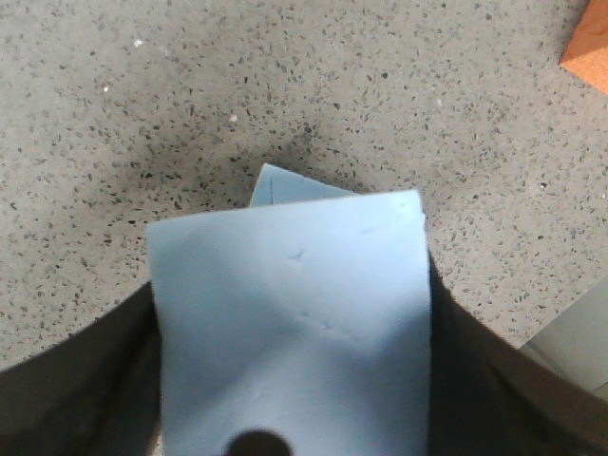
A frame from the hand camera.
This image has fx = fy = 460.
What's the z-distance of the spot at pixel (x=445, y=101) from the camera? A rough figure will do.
I'd say 23 cm.
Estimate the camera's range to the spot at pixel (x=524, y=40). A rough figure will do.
23 cm or so.
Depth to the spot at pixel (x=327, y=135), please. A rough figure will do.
Estimated at 22 cm.
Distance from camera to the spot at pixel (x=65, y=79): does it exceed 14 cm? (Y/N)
Y
